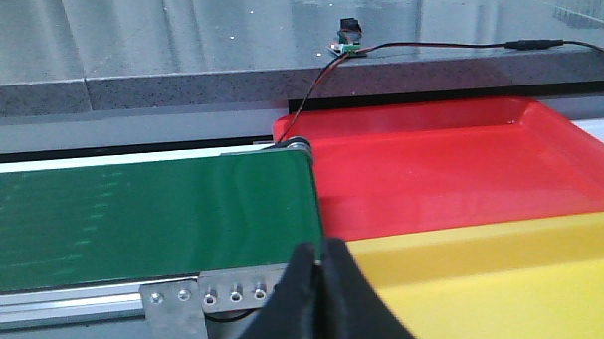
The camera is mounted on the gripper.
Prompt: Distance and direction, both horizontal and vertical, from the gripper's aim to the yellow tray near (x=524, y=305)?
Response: Move the gripper 0.142 metres to the right and 0.155 metres down.

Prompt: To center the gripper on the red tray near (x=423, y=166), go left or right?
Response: Right, judging by the image.

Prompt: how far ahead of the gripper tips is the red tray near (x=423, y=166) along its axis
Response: 0.392 metres from the fingertips.

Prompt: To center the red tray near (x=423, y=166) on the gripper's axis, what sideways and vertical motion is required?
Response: The sideways and vertical offset from the gripper's axis to the red tray near (x=423, y=166) is 0.111 metres to the right and 0.136 metres down.

